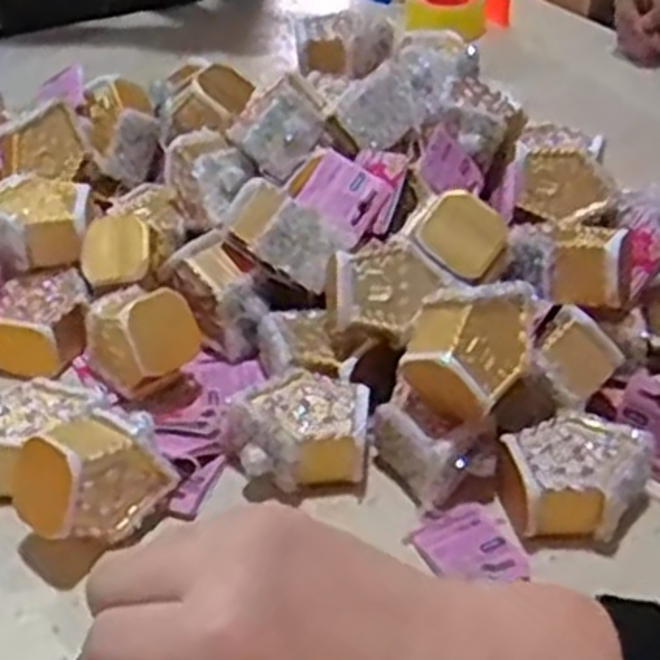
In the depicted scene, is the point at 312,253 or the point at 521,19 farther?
the point at 521,19

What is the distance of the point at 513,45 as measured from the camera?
1146 mm

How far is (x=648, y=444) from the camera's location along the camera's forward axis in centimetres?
56.0

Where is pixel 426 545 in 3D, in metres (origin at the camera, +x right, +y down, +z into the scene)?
(0.054, 0.119, 0.558)

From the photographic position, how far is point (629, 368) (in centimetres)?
65.8

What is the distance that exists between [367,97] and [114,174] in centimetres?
21.8

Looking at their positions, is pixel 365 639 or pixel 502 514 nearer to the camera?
pixel 365 639

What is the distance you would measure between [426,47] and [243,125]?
0.187m

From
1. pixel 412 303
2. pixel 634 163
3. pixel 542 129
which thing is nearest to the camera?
pixel 412 303

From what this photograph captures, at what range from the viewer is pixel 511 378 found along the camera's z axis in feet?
1.849

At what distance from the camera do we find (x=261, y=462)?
0.578m

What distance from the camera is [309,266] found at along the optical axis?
641mm

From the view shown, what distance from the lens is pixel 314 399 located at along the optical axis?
0.590 metres

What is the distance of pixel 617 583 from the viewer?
1.821 ft

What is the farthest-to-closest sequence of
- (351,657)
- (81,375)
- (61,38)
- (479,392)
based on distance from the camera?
(61,38) → (81,375) → (479,392) → (351,657)

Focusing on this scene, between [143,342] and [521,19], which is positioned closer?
[143,342]

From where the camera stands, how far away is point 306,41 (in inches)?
31.77

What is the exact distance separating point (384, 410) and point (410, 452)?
0.031 meters

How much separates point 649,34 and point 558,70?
10.1cm

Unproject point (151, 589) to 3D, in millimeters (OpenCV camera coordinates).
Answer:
(-51, 74, 287)

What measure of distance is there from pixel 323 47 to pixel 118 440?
0.414 m

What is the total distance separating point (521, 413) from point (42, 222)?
34.3 centimetres

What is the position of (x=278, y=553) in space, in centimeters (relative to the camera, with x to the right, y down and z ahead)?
(-1.5, 6.4, 28.8)
